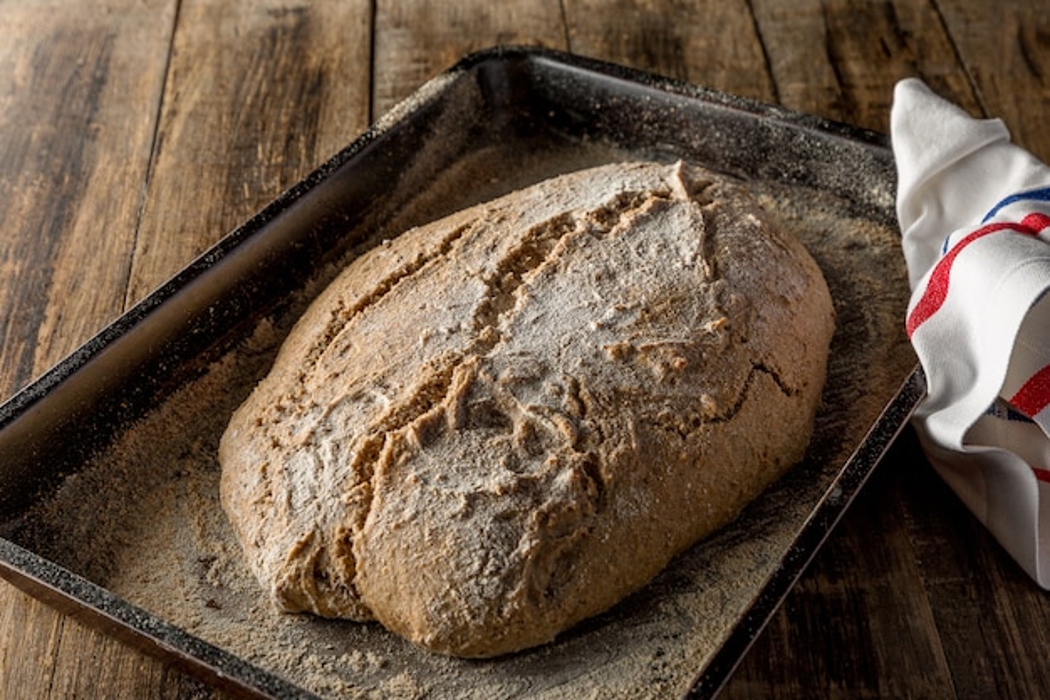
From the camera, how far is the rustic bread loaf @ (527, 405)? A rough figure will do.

31 inches

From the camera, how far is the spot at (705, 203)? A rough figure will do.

36 inches

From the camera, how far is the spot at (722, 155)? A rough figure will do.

40 inches

